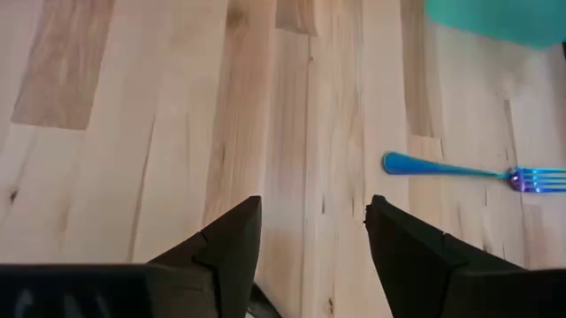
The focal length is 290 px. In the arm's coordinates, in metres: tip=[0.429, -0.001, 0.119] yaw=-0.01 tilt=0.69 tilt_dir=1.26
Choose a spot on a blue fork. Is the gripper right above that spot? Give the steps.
Blue fork: pixel (469, 172)
Spot straight below the gripper: (264, 227)
Gap right in the image ~ 0.196 m
Gap up in the image ~ 0.055 m
Image right, in the arm's axes = (cos(yaw), sin(yaw)) = (cos(-0.01), sin(-0.01)) = (1.000, -0.010)
Image up, in the arm's axes = (-sin(yaw), cos(yaw)) = (0.010, 1.000)
Move = gap right * image right + gap up * image up = 0.196 * (1.000, -0.010) + 0.055 * (0.010, 1.000) = (0.197, 0.053) m
Goal = tip + move = (0.429, -0.001) + (0.197, 0.053) = (0.626, 0.052) m
Length of the move = sqrt(0.197**2 + 0.053**2) = 0.204 m
Lined up (within 0.02 m)? 0.204 >= 0.02, so no
